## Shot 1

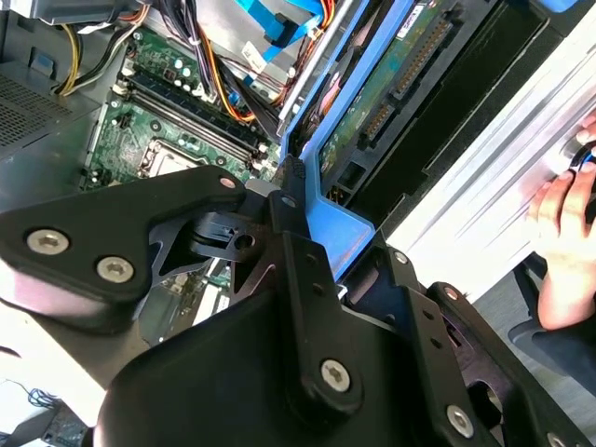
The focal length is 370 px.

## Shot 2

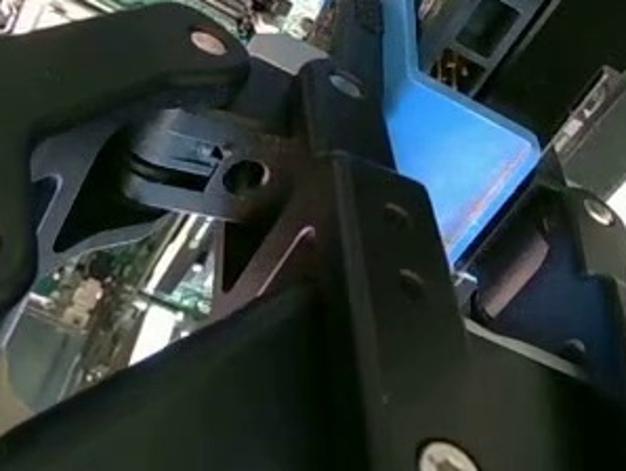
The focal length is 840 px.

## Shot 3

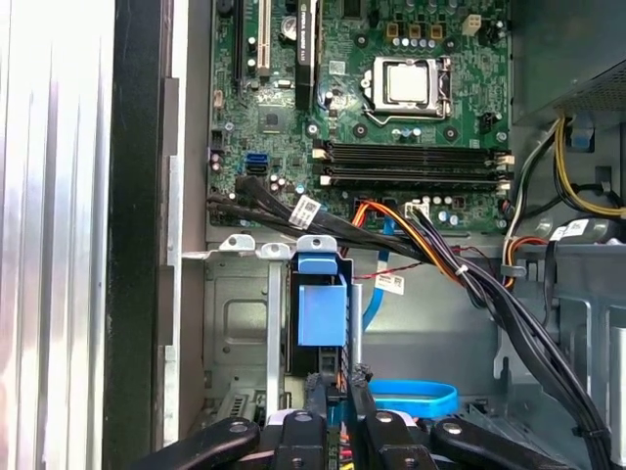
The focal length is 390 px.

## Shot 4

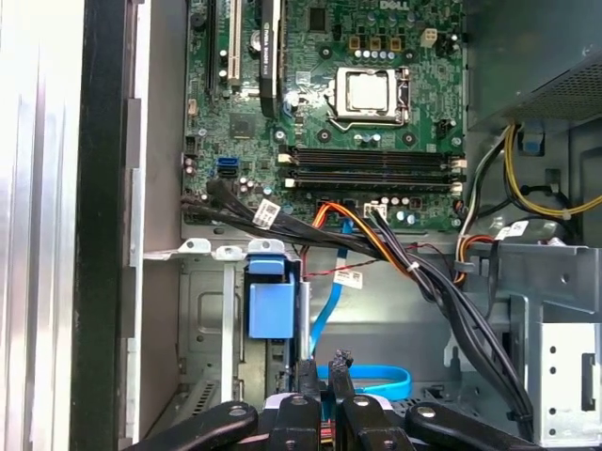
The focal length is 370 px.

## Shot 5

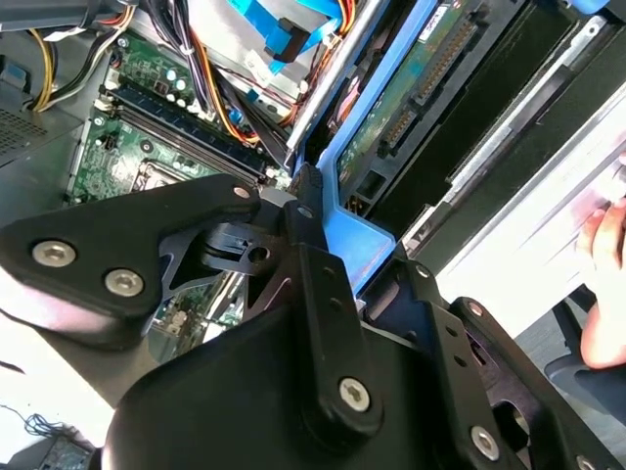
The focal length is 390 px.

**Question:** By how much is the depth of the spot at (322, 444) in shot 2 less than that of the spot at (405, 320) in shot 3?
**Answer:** 25.8 centimetres

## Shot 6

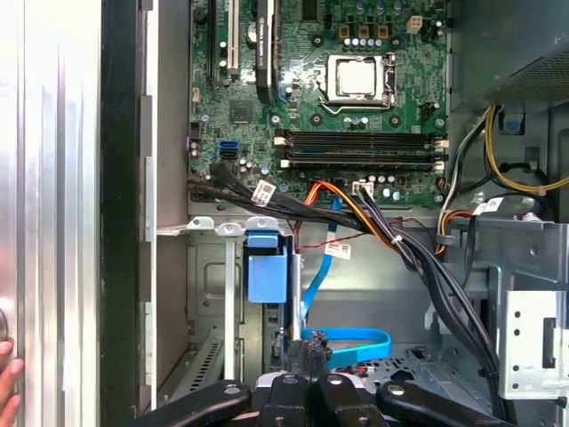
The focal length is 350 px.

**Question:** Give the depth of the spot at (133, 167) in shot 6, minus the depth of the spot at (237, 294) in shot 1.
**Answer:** 6.8 centimetres

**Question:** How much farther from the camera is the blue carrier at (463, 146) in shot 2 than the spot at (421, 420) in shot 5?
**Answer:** 5.4 centimetres

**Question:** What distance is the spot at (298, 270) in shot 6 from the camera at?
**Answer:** 20.7 centimetres

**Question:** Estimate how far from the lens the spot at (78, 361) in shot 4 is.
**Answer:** 15.8 centimetres

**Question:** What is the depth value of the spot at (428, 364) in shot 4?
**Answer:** 34.3 centimetres

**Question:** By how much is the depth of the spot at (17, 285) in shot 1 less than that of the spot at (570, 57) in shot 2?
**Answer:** 7.7 centimetres

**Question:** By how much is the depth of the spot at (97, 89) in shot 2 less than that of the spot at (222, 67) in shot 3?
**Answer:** 21.6 centimetres

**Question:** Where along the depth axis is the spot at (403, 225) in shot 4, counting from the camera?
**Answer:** 32.8 centimetres

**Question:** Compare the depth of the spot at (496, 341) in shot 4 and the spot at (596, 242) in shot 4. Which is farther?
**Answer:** the spot at (596, 242) in shot 4

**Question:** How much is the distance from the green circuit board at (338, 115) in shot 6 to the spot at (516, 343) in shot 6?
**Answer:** 23.3 centimetres

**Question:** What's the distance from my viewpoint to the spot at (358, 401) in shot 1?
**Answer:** 6.3 centimetres

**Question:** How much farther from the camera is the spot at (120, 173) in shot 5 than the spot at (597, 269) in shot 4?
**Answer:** 17.0 centimetres

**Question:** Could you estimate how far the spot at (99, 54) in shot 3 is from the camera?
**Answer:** 32.3 centimetres

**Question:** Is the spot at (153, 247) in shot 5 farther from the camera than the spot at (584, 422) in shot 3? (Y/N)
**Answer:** N

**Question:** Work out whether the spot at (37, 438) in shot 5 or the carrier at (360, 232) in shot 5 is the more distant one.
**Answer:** the spot at (37, 438) in shot 5

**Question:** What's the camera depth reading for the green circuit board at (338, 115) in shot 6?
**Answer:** 33.5 centimetres

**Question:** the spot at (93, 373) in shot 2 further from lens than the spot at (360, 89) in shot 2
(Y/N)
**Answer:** Y

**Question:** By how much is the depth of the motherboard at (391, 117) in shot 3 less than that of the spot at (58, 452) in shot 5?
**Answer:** 150.9 centimetres

